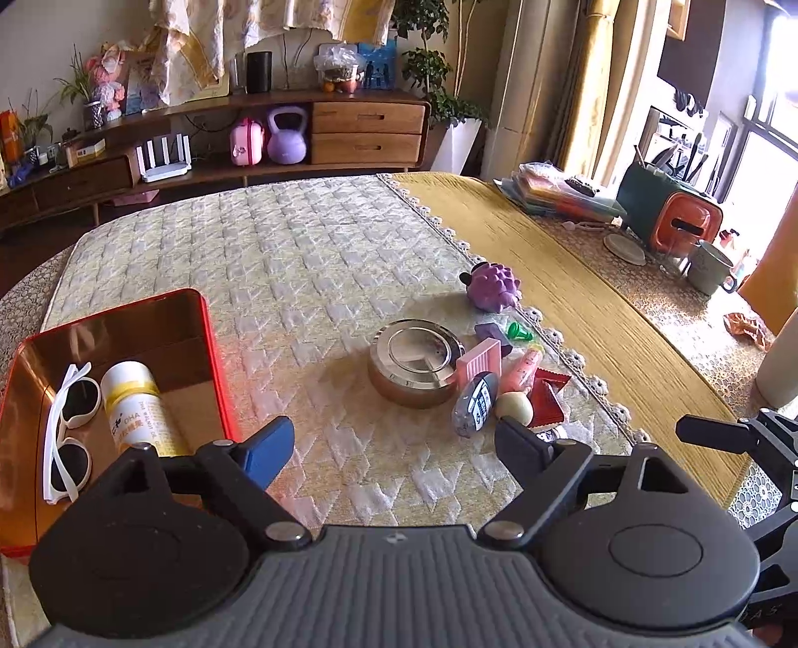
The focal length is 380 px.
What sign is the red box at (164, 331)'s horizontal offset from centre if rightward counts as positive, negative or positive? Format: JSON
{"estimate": "negative"}
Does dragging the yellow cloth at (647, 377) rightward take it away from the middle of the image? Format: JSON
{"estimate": "yes"}
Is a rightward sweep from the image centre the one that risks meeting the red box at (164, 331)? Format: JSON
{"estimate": "no"}
